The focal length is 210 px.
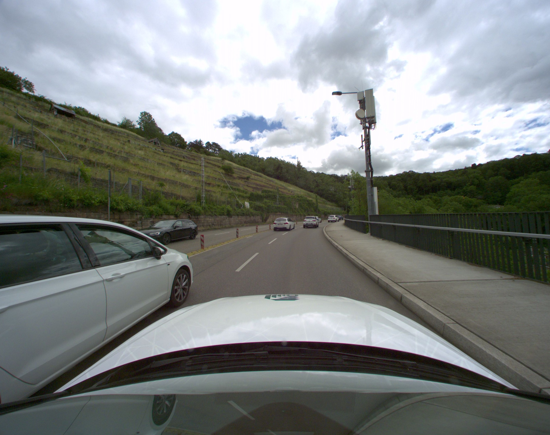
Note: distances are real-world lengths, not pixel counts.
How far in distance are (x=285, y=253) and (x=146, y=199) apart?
47.5 feet

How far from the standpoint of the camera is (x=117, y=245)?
8.13 ft

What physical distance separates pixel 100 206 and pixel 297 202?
5458cm

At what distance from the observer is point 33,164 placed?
40.7 feet

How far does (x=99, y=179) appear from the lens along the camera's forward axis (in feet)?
53.2

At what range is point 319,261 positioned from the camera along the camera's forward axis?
7.05m

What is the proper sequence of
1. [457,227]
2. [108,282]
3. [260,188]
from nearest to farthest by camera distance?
[108,282] < [457,227] < [260,188]

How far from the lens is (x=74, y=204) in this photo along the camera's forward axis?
35.5 feet

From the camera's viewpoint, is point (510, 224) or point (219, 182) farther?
point (219, 182)

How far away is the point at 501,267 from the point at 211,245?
11102 millimetres

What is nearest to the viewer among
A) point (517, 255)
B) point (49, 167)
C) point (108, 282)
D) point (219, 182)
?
point (108, 282)

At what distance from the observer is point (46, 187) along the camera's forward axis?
405 inches

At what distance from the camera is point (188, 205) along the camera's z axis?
2161 cm

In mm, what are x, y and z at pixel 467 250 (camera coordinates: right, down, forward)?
(5001, 891, 5465)

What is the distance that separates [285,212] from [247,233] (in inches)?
1356

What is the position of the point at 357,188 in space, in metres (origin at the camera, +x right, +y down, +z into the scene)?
(10.15, -3.50, 26.61)

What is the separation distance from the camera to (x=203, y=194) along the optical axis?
978 inches

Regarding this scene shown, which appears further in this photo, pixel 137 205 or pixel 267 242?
pixel 137 205

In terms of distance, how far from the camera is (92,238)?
2.19m

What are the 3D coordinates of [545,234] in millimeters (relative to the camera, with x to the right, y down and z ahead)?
(4736, 318, 3653)

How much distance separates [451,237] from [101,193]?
18128 millimetres

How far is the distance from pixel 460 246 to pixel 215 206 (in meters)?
26.2

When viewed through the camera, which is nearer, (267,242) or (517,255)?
(517,255)
